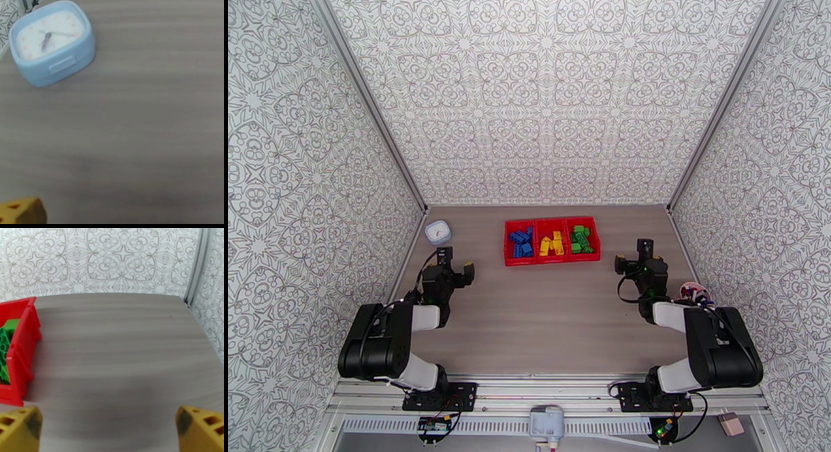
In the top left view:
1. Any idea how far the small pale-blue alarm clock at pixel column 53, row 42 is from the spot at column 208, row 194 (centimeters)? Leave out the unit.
21
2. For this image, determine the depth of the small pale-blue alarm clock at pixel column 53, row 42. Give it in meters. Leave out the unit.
0.25
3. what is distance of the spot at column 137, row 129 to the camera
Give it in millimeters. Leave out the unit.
212
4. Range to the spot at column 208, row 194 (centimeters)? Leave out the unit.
17
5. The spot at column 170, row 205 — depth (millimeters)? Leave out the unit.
167
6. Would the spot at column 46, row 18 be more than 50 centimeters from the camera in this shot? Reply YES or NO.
NO
